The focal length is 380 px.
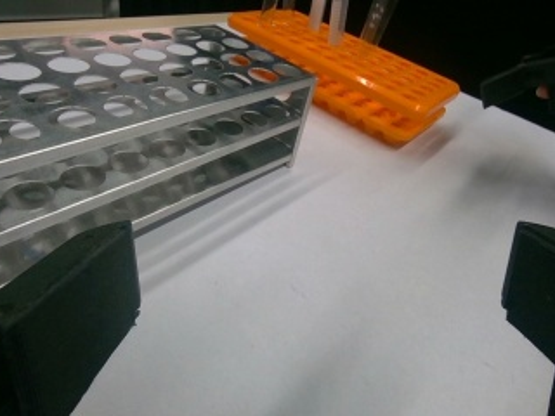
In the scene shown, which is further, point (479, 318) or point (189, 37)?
point (189, 37)

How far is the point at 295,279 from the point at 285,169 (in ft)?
0.354

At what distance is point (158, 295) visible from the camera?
18.6cm

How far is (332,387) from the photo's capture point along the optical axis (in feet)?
0.555

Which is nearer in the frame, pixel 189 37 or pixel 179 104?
pixel 179 104

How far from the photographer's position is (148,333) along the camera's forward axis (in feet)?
0.557

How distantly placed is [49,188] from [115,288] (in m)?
0.095

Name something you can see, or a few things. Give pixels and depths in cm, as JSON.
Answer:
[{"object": "rack", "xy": [92, 130], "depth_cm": 15.2}]

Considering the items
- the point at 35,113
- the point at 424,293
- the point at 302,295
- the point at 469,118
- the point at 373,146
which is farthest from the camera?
the point at 469,118

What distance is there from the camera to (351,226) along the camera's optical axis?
0.259 meters

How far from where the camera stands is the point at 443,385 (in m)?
0.181

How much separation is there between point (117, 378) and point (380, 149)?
0.285 metres

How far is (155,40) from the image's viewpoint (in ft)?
0.776

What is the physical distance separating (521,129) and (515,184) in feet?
0.538

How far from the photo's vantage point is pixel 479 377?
19.0 centimetres

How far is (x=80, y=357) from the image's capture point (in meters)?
0.069

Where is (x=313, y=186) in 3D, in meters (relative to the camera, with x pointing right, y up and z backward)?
(0.027, 0.016, -0.284)

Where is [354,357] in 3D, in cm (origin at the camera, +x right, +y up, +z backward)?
(3.8, -7.3, -18.3)
